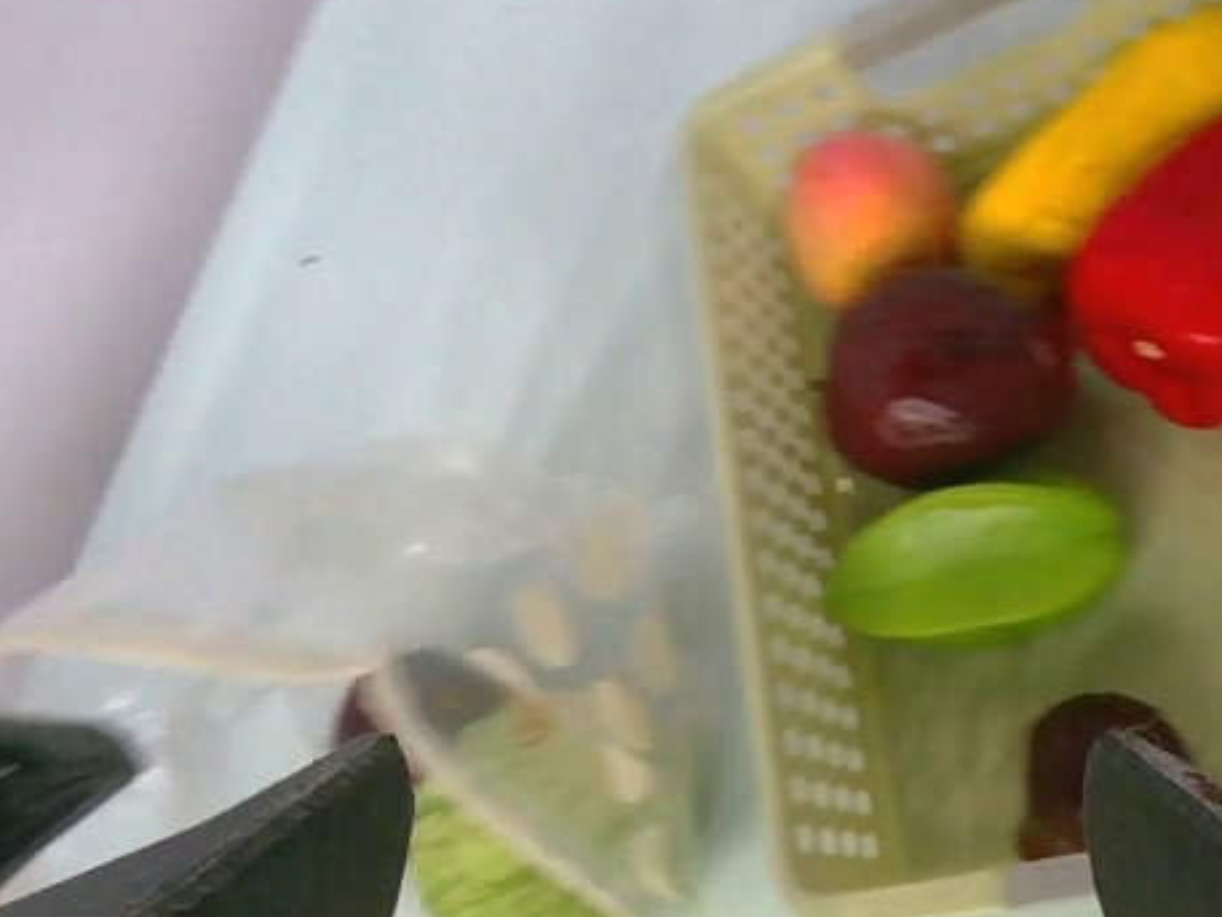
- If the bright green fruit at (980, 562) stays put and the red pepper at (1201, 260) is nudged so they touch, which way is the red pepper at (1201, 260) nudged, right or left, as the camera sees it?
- Left
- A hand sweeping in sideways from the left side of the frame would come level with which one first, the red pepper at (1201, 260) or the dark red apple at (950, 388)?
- The dark red apple
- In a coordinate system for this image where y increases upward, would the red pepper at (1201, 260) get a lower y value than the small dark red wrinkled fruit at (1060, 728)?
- No
